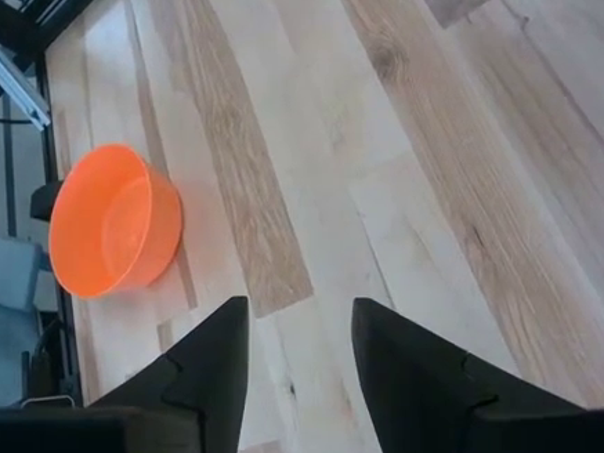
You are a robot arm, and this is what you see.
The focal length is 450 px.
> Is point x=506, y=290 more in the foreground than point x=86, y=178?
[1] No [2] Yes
[2] Yes
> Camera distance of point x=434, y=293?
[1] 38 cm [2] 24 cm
[2] 24 cm
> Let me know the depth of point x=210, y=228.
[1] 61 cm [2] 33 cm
[2] 33 cm
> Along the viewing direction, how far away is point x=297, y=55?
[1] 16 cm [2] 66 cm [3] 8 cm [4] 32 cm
[4] 32 cm
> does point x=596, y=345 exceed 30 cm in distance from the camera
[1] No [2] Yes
[1] No
